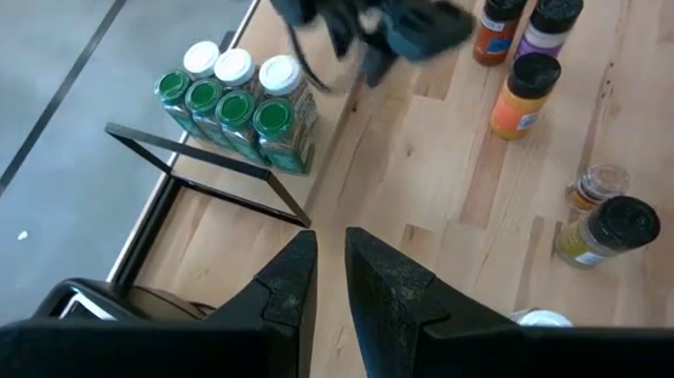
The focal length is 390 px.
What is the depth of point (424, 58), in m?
0.257
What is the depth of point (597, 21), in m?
0.520
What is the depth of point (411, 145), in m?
0.515
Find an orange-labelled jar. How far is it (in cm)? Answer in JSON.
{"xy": [536, 70], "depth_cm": 39.5}
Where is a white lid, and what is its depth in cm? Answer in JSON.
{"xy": [199, 59], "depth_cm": 45.6}
